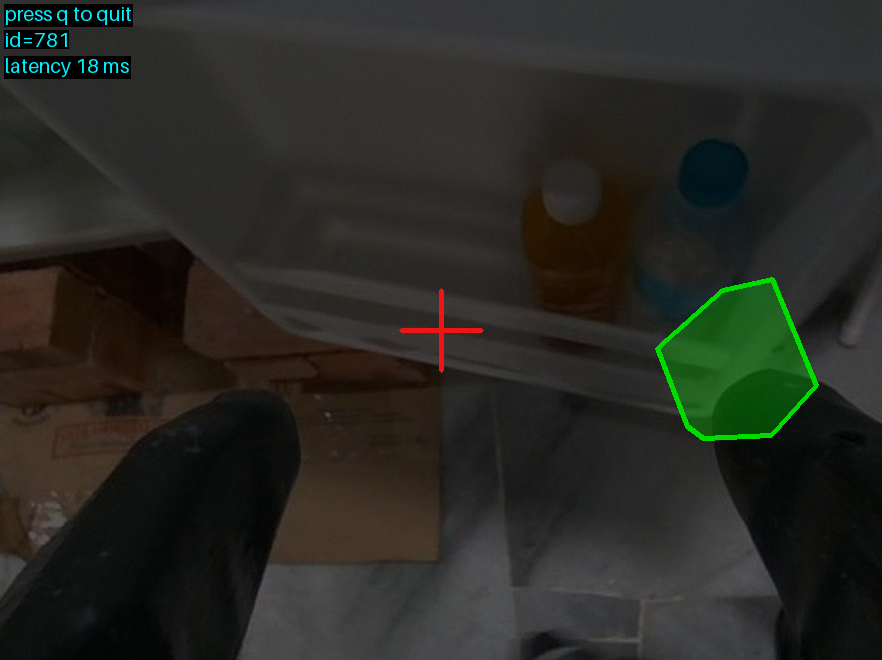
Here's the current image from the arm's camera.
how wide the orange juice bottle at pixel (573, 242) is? 6.4 centimetres
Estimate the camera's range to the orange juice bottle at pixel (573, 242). 41.4 centimetres
